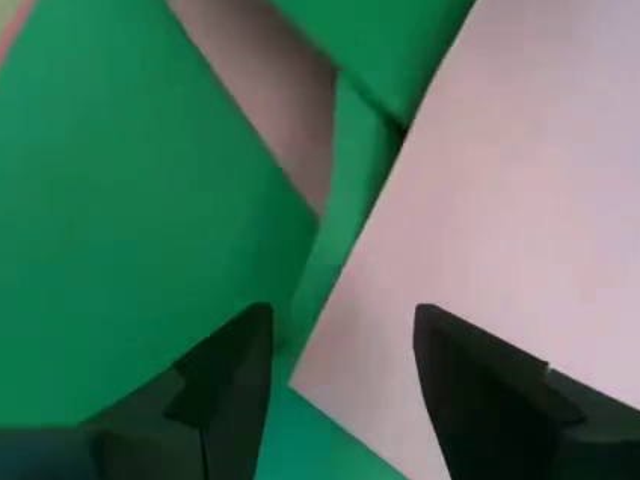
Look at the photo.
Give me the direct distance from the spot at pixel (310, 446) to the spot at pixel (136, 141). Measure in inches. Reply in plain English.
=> It comes to 3.7 inches.
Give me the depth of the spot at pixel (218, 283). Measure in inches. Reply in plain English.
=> Around 5.2 inches.
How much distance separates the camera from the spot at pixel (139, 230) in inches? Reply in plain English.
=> The camera is 4.9 inches from the spot at pixel (139, 230).
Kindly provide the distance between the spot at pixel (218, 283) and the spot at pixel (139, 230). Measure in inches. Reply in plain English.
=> 1.0 inches
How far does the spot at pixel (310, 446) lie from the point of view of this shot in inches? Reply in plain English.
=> 5.3 inches.
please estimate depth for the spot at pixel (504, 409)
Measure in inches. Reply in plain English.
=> Maybe 2.7 inches.
